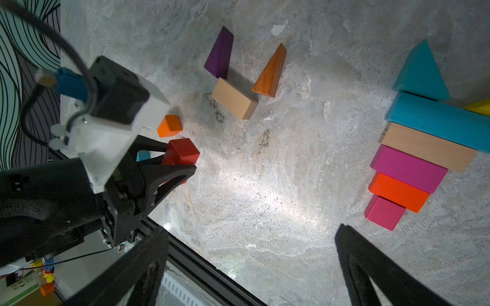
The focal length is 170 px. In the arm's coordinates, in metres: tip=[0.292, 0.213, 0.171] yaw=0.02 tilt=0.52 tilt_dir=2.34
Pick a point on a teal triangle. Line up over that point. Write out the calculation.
Teal triangle: pixel (419, 80)
Spot straight below the gripper: (291, 179)
Offset right in the picture ≈ 0.124 m
Offset up in the picture ≈ 0.112 m
Picture right, in the arm's axes = (cos(yaw), sin(yaw)) = (cos(0.02), sin(0.02)) = (1.000, 0.020)
Picture up, in the arm's axes = (-sin(yaw), cos(yaw)) = (-0.020, 1.000)
Move = offset right · picture right + offset up · picture up = 0.124 · (1.000, 0.020) + 0.112 · (-0.020, 1.000) = (0.122, 0.114) m
New position = tip + move = (0.292, 0.213) + (0.122, 0.114) = (0.414, 0.327) m
Distance to move = √(0.122² + 0.114²) = 0.167 m
Lined up before the move (within 0.02 m)? 0.167 ≥ 0.02, so no
